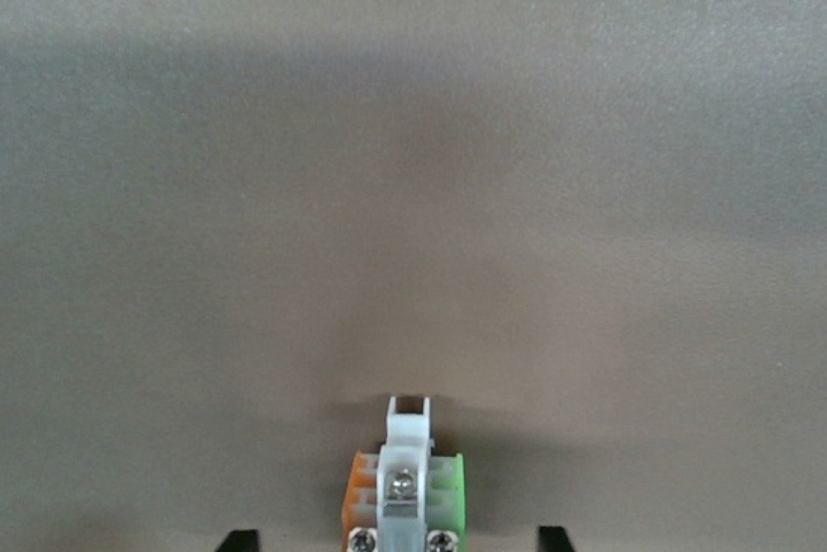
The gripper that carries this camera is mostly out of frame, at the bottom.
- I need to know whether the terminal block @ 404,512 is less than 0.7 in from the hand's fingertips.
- No.
